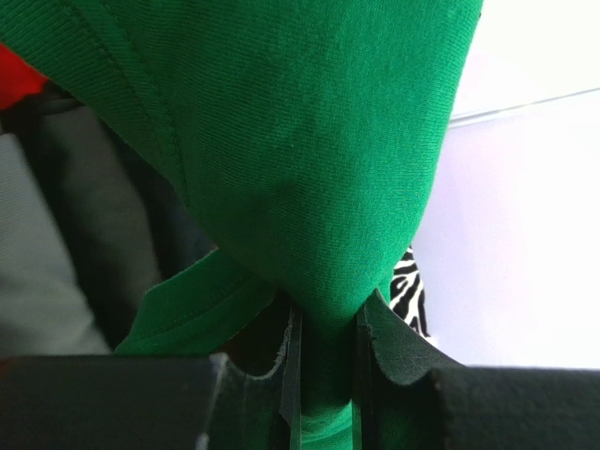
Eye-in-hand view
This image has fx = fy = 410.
The distance between the lens and the black roll at (97,215) is 27.3cm.
From the lens, the green t-shirt at (304,141) is about 8.7cm away.
Depth-wise, of the point at (390,194) and the point at (553,379), the nearer is the point at (553,379).
The point at (225,52) has a depth from the camera of 8.1cm.
In the depth comparison of the point at (319,210) and the point at (27,237), the closer one is the point at (319,210).
The camera sees the point at (425,63) at a depth of 8.6cm.
